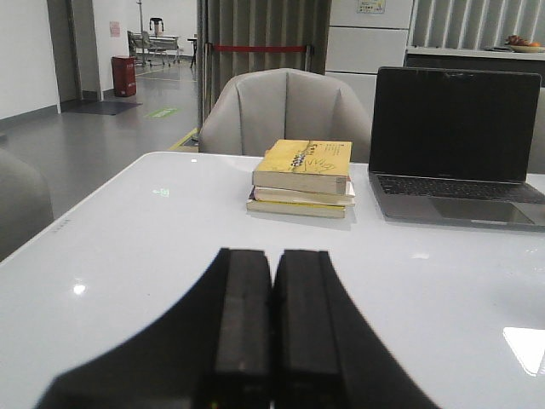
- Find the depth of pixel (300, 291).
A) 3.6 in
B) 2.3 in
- A)
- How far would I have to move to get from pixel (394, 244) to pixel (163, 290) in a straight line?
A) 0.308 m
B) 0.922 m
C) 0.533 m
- A)
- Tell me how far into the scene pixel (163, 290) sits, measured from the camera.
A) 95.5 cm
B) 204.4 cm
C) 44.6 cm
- C)
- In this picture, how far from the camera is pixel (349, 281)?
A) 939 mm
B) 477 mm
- B)
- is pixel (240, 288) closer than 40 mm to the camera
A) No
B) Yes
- A)
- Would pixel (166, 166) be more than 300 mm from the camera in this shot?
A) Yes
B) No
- A)
